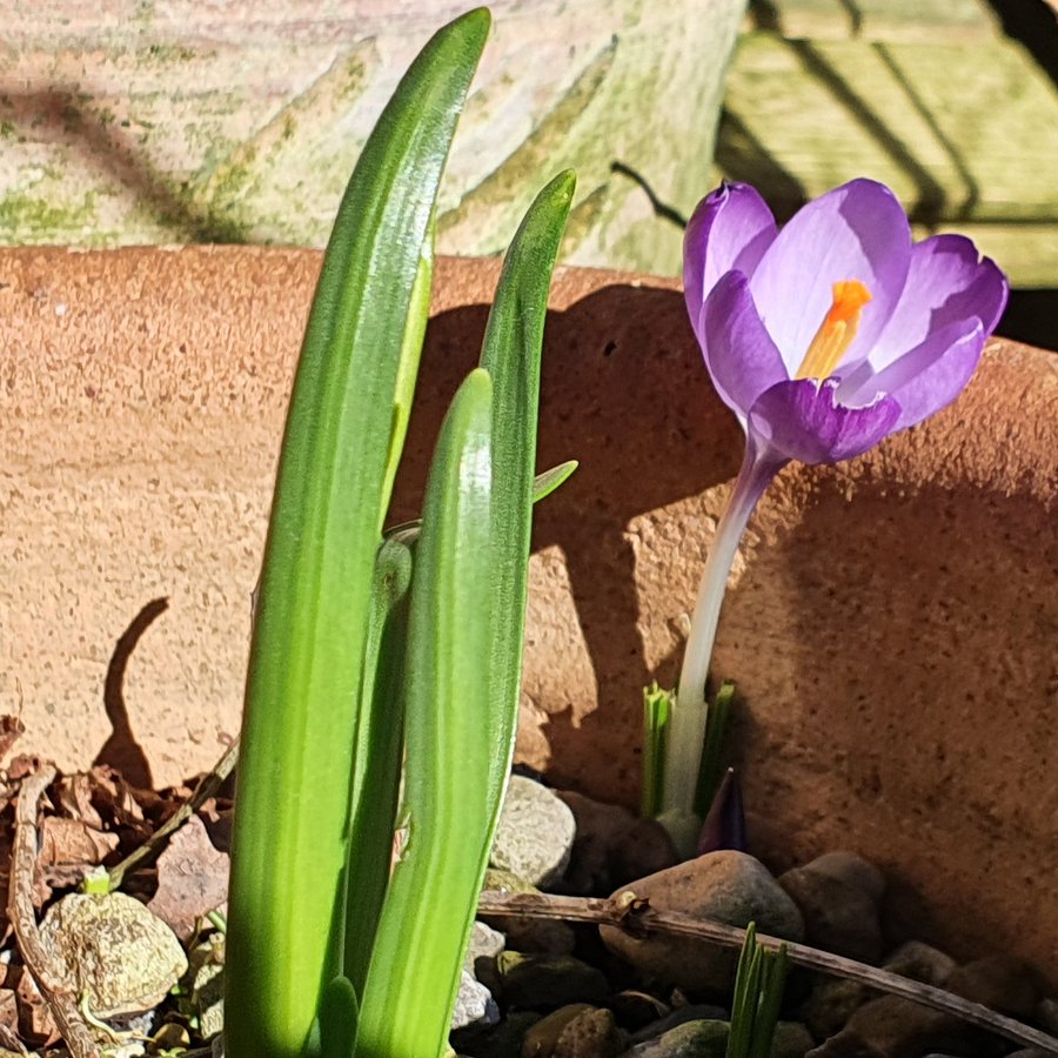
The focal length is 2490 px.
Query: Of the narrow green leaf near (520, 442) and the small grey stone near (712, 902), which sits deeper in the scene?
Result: small grey stone
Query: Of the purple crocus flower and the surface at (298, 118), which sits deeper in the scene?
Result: surface at (298, 118)
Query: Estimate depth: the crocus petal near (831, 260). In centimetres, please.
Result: 35.8
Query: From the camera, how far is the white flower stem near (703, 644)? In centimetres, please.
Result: 35.9
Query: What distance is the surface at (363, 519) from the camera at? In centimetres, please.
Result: 28.3
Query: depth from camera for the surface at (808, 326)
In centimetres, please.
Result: 35.9
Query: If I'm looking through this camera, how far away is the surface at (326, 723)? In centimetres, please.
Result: 28.4
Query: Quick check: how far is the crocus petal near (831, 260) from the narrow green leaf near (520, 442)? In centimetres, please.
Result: 7.8
